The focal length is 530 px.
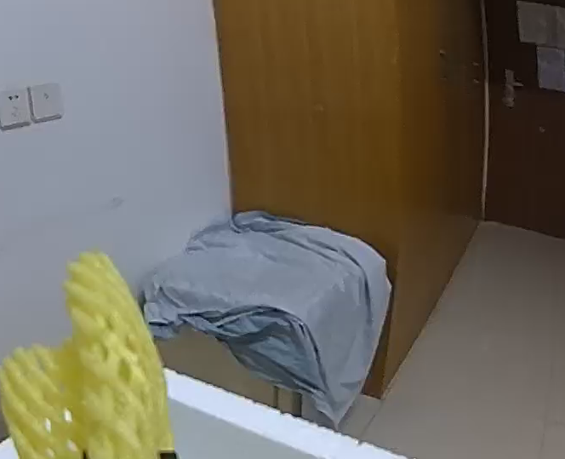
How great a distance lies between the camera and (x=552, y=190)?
137.88 inches

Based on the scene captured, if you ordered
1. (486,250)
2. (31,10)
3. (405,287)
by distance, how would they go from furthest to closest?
(486,250)
(405,287)
(31,10)

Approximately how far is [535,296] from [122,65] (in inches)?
91.78

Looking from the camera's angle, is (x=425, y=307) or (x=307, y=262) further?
(x=425, y=307)

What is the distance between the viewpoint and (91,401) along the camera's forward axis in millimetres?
96

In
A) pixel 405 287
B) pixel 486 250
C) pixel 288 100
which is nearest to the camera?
pixel 288 100

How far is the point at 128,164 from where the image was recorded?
4.380 feet

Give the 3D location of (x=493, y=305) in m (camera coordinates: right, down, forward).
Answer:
(1.079, 0.321, 2.467)

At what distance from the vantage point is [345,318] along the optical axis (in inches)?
54.61

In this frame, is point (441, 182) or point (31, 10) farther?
point (441, 182)

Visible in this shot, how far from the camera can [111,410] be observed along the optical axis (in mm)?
95

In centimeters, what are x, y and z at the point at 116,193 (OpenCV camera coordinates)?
(-42.4, -9.9, 131.0)

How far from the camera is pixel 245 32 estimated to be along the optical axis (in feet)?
5.207

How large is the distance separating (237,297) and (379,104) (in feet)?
2.249

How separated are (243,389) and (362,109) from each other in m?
0.855

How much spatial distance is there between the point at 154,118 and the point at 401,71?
2.338 ft

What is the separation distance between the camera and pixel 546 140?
3.434 metres

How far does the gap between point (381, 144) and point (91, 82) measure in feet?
2.656

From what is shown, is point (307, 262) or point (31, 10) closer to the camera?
point (31, 10)

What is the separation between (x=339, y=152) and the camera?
1.570 meters

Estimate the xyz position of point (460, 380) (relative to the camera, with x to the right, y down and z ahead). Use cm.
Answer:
(70.1, 52.2, 184.9)

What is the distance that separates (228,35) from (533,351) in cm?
172.8

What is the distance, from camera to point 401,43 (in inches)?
55.68
